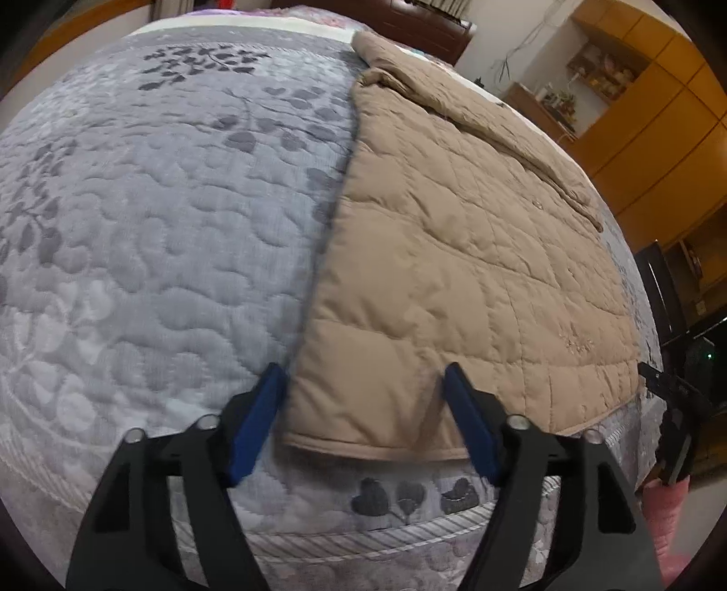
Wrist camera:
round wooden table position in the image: not in the image
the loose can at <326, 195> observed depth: no loose can visible
pixel of the bed: <136, 227>
